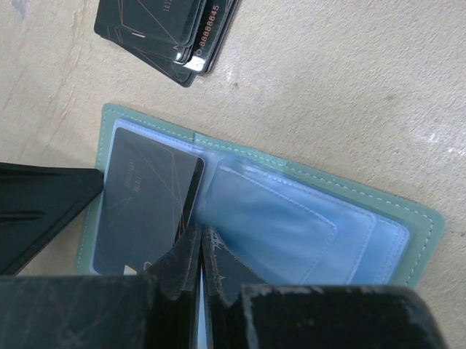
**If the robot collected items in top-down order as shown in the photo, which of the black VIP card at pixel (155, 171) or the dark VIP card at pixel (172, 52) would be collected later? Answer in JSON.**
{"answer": "the black VIP card"}

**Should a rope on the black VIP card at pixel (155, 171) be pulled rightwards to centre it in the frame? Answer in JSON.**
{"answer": "yes"}

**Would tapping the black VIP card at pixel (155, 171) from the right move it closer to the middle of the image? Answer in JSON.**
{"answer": "no"}

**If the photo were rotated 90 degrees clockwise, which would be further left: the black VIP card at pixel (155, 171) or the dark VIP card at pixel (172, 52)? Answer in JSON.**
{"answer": "the black VIP card"}

